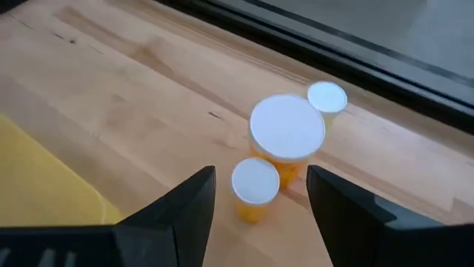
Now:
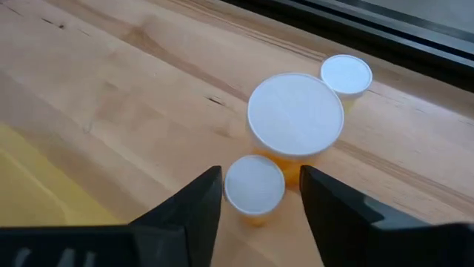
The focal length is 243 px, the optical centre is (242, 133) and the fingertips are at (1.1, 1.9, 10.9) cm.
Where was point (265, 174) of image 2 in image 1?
[263, 174]
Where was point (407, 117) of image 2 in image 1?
[375, 134]
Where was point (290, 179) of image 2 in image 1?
[284, 179]
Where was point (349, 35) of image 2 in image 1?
[329, 64]
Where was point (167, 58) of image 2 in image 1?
[173, 76]
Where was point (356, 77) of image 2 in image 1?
[334, 99]
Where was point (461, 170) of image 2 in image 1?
[418, 179]
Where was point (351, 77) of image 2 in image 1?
[330, 99]
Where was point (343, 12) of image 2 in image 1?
[324, 45]
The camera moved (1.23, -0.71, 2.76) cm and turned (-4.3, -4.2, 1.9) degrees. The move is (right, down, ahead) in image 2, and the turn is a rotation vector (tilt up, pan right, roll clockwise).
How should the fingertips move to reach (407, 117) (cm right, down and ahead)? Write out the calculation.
Match in image 1: (375, 134)
Lens distortion: small
Without the rotation = (375, 134) rotated by (4.3, 4.2, -1.9) degrees = (399, 110)
Parallax in x = 399 - 407 = -8 px, too small to triangulate
Estimated depth ≈ 17.8 cm
Right of the camera = (x - centre x) * depth / focal length = (407 - 242) * 17.8 / 243 = 12.1 cm
Down from the camera = (y - centre y) * depth / focal length = (117 - 133) * 17.8 / 243 = -1.2 cm
From the fingertips = (right, down, depth) - fingertips = (12.1, -1.2, 17.8) - (1.1, 1.9, 10.9) = (11.0, -3.1, 6.9) cm
Between the fingers? no
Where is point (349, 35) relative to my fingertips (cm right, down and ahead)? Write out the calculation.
Match in image 1: (329, 64)
Lens distortion: small
Without the rotation = (329, 64) rotated by (4.3, 4.2, -1.9) degrees = (349, 38)
Parallax in y = 38 - 35 = 3 px, too small to triangulate
Estimated depth ≈ 21.5 cm
Right of the camera = (x - centre x) * depth / focal length = (349 - 242) * 21.5 / 243 = 9.5 cm
Down from the camera = (y - centre y) * depth / focal length = (35 - 133) * 21.5 / 243 = -8.7 cm
From the fingertips = (right, down, depth) - fingertips = (9.5, -8.7, 21.5) - (1.1, 1.9, 10.9) = (8.4, -10.6, 10.6) cm
Between the fingers? no
